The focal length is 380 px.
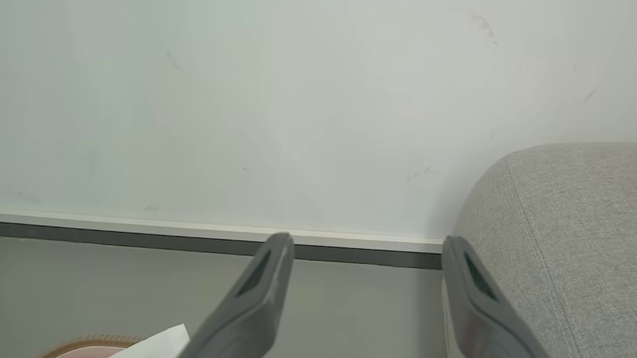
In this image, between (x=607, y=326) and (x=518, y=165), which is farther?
(x=518, y=165)

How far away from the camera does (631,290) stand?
0.683 ft

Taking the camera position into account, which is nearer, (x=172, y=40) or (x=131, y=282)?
(x=172, y=40)

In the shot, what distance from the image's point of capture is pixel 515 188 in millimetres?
353

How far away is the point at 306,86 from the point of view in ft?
1.874

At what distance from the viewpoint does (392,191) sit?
629 mm

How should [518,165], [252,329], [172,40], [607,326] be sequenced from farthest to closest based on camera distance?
[172,40] > [518,165] > [607,326] > [252,329]

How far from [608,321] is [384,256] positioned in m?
0.507

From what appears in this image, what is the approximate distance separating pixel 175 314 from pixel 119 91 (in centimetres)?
37.2

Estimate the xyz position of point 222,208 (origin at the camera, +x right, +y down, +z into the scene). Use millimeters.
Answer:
(-176, 55, 723)

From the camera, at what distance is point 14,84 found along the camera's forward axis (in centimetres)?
67.7

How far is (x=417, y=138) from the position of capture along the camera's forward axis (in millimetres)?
573

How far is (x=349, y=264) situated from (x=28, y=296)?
1.928 feet

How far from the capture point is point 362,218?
2.198 feet

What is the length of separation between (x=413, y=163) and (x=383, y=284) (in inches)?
9.50

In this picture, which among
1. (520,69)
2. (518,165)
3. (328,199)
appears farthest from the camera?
(328,199)

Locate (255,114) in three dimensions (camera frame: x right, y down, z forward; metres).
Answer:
(-0.096, -0.098, 0.611)

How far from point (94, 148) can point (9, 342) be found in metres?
0.346

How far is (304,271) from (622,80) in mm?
596

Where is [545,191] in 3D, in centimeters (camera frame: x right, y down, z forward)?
(20.7, 1.0, 32.2)

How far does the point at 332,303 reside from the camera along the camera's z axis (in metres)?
0.651

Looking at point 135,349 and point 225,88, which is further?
point 225,88

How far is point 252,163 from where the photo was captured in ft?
2.162
